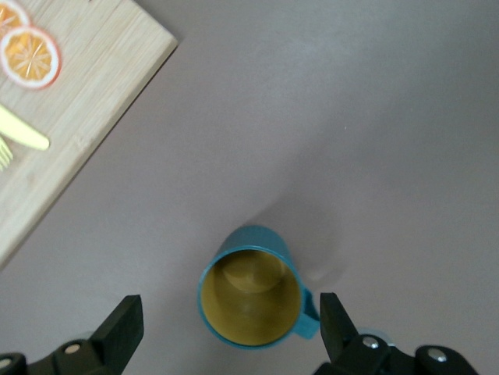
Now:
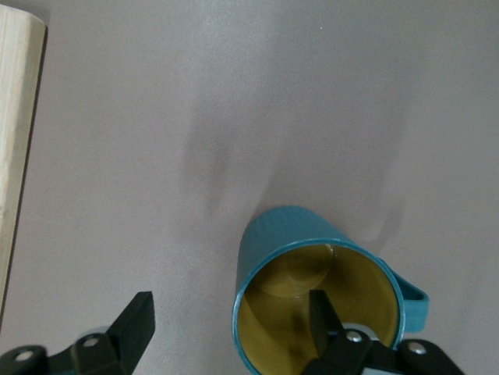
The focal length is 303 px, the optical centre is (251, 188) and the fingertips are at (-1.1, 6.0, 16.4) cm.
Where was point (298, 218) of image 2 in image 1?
[270, 238]
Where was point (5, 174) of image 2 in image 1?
[106, 121]
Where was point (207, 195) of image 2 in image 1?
[220, 196]
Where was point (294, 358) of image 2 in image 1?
[228, 322]
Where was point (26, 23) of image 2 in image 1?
[168, 41]
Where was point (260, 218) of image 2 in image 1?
[248, 227]
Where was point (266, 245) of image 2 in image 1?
[242, 242]
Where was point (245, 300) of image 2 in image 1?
[213, 273]
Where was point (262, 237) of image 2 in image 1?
[242, 238]
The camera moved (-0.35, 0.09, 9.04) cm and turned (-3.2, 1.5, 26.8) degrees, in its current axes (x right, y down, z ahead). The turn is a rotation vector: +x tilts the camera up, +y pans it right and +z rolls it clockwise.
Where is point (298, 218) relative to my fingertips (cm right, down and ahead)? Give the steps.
Match in image 1: (270, 238)
Lens distortion: small
Without the rotation = (270, 238) rotated by (3.2, -1.5, -26.8) degrees = (279, 209)
Shift in x = 279 - 298 = -19 px
Pixels from centre = 279 - 251 = 28 px
Depth = (focal length × move right - pixels from centre × move ahead) / shift = (303 × (-0.35) - 28 × 9.04) / (-19) = (-106.05 - 253.12) / (-19) = -359.17 / (-19) = 18.9 cm
Right of the camera = (x - centre x) × depth / focal length = (298 - 251) × 18.9 / 303 = 2.9 cm
Down from the camera = (y - centre y) × depth / focal length = (218 - 188) × 18.9 / 303 = 1.9 cm
From the fingertips = (right, down, depth) - fingertips = (2.9, 1.9, 18.9) - (-1.1, 6.0, 16.4) = (4.0, -4.1, 2.5) cm
Between the fingers? no
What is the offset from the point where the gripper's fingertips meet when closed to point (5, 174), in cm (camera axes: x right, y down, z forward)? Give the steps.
Match in image 1: (106, 121)
Lens distortion: small
Without the rotation = (106, 121) rotated by (3.2, -1.5, -26.8) degrees = (76, 179)
Shift in x = 76 - 5 = 71 px
Pixels from centre = 76 - 251 = -175 px
Depth = (focal length × move right - pixels from centre × move ahead) / shift = (303 × (-0.35) - (-175) × 9.04) / 71 = (-106.05 - (-1582)) / 71 = 1475.95 / 71 = 20.8 cm
Right of the camera ≈ -17.1 cm
Down from the camera ≈ -1.0 cm
From the fingertips = (right, down, depth) - fingertips = (-17.1, -1.0, 20.8) - (-1.1, 6.0, 16.4) = (-16.0, -7.0, 4.4) cm
Between the fingers? no
